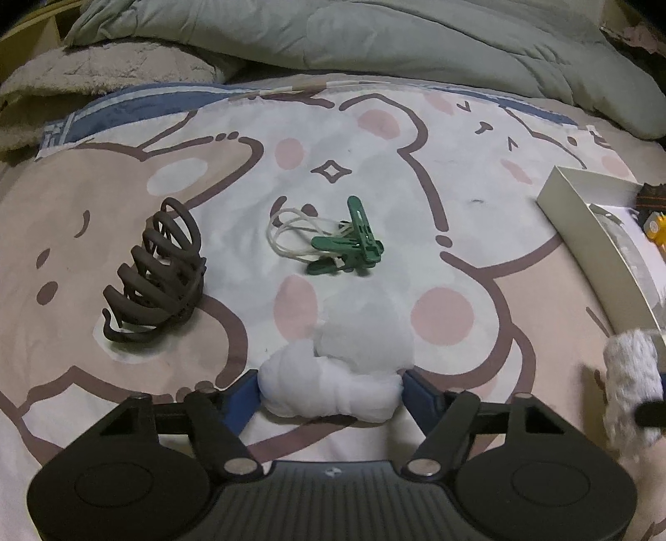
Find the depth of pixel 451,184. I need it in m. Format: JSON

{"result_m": 0.259}

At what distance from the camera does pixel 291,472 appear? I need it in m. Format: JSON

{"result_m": 0.060}

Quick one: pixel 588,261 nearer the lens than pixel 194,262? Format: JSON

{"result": false}

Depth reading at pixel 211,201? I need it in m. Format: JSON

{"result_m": 0.242}

